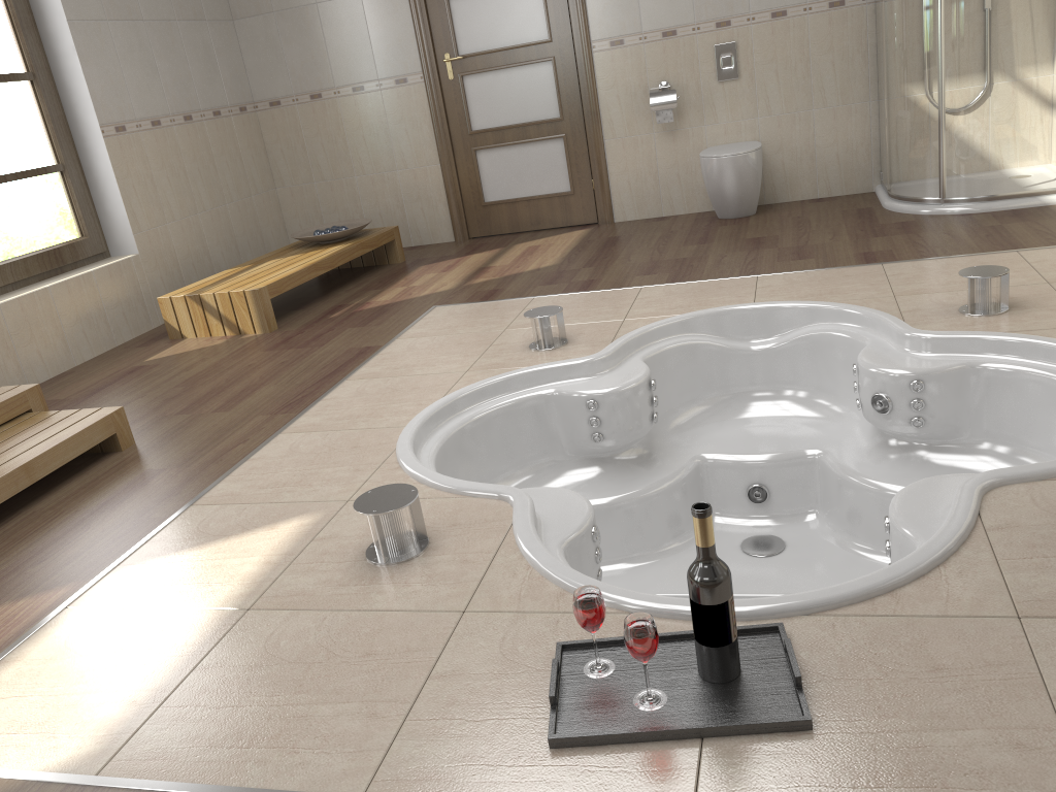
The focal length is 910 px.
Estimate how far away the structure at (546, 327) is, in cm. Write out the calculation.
Edges: (542, 306), (550, 349)
Actual span ≈ 16.3 cm
Apparent span = √((550 − 542)² + (349 − 306)²) = 44 px
Distance = focal length × actual span / apparent span = 910 × 16.3 / 44 = 337.1 cm
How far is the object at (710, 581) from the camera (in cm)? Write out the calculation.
Edges: (700, 502), (720, 683)
Actual span ≈ 29.3 cm
Apparent span = √((720 − 700)² + (683 − 502)²) = 182 px
Distance = focal length × actual span / apparent span = 910 × 29.3 / 182 = 146.5 cm
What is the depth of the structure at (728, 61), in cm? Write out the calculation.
Edges: (725, 42), (729, 79)
Actual span ≈ 21.3 cm
Apparent span = √((729 − 725)² + (79 − 42)²) = 37 px
Distance = focal length × actual span / apparent span = 910 × 21.3 / 37 = 523.9 cm
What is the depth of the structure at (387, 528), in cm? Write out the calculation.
Edges: (382, 485), (401, 561)
Actual span ≈ 18.1 cm
Apparent span = √((401 − 382)² + (561 − 485)²) = 78 px
Distance = focal length × actual span / apparent span = 910 × 18.1 / 78 = 211.2 cm
